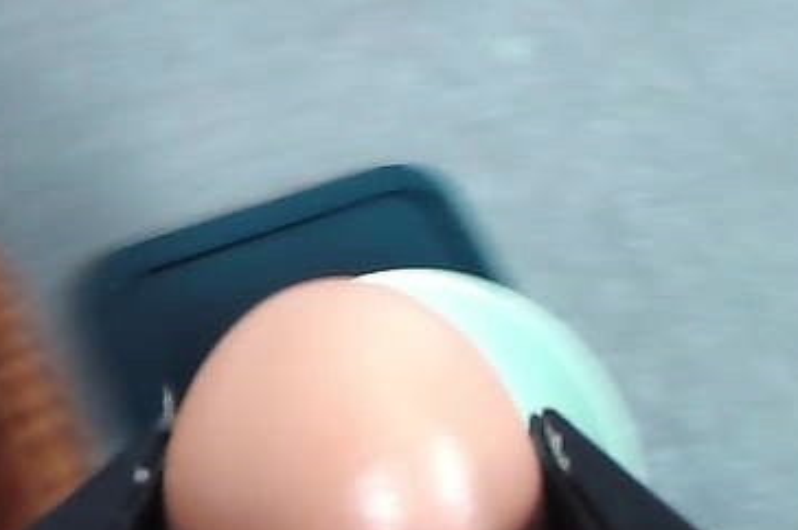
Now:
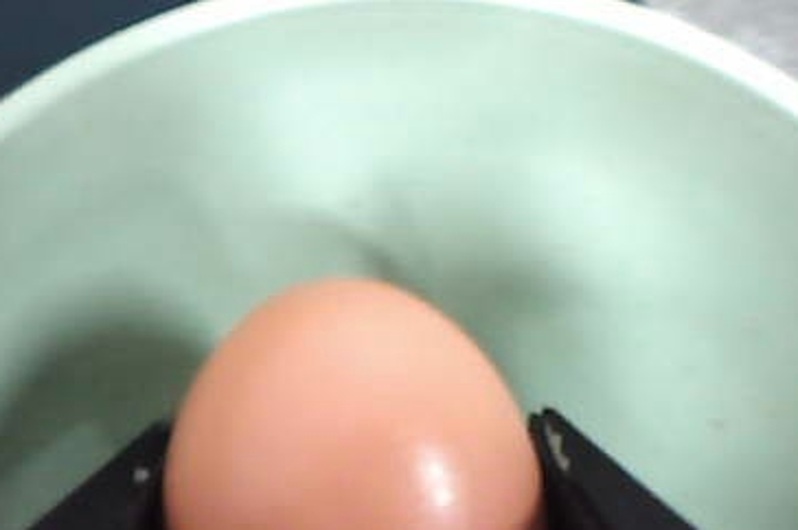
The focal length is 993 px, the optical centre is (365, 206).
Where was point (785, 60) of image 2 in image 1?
[579, 334]
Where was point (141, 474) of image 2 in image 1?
on the gripper
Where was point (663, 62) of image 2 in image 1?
[514, 314]
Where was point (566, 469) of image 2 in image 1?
on the gripper
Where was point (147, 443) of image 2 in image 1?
on the gripper
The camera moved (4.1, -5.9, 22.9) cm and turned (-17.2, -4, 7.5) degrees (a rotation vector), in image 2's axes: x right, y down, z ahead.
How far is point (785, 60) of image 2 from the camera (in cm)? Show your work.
Match in image 1: (579, 334)
Lens distortion: small
Corrected for the turn = (579, 334) rotated by (17.2, 4, -7.5) degrees = (651, -1)
Shift in x = 651 - 785 = -134 px
Pixels from centre = 651 - 365 = 286 px
Depth = (focal length × move right - pixels from centre × move ahead) / shift = (993 × 4.1 - 286 × 22.9) / (-134) = (4071.3 - 6549.4) / (-134) = -2478.1 / (-134) = 18.5 cm
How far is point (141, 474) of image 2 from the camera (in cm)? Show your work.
Match in image 1: it moves with the camera, so can't triangulate
Depth ≈ 10.7 cm
